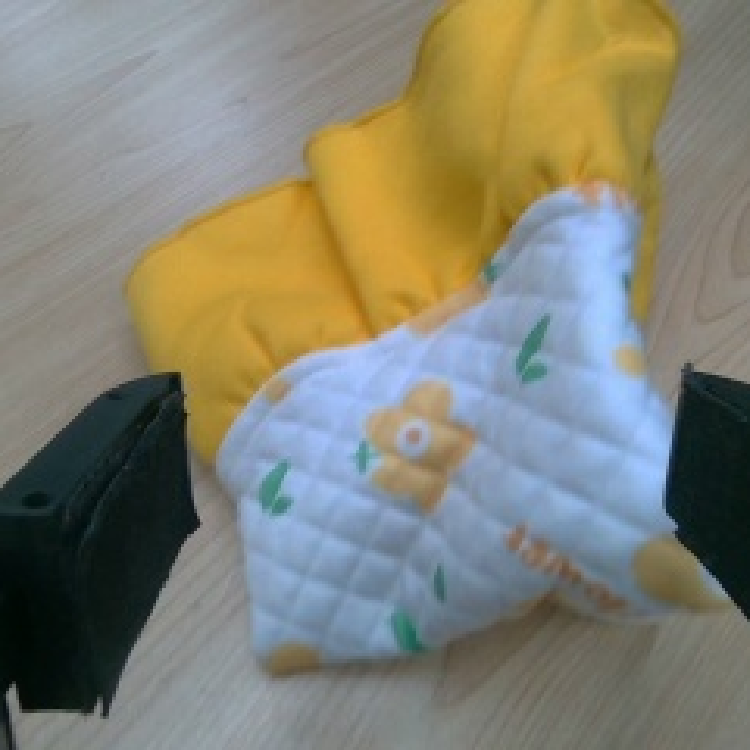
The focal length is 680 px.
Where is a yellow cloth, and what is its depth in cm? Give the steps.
Pixel: (317, 260)
Edges: (130, 298), (658, 121)
Size in the image = sqrt((658 - 130)^2 + (298 - 121)^2) = 557 px
Actual size ≈ 15.7 cm
Distance from the camera = focal length * actual size / size in the image = 680 * 15.7 / 557 = 19.2 cm
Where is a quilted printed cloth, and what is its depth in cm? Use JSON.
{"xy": [445, 457], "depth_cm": 15.6}
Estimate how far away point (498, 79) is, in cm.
16.7
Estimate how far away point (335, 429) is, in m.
0.169
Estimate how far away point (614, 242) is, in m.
0.137
